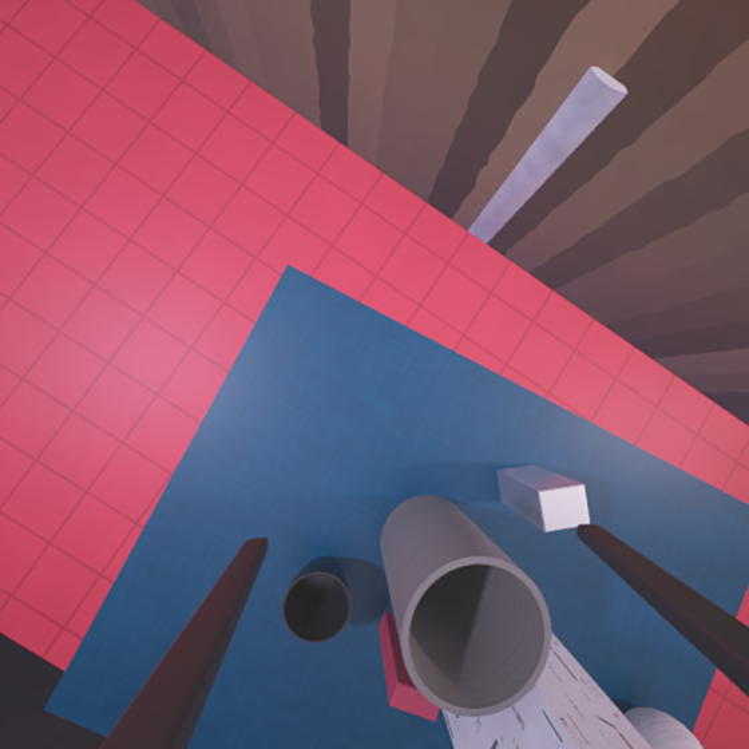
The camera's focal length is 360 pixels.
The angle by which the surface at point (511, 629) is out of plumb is 0 degrees.
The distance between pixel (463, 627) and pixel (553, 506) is 11 centimeters.
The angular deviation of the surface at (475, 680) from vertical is 0 degrees.
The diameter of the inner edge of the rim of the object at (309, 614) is 5 centimeters.
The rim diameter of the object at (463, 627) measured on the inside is 8 centimeters.
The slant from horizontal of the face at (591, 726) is 90 degrees.
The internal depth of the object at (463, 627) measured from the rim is 12 centimeters.
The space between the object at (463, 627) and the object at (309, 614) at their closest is 3 centimeters.
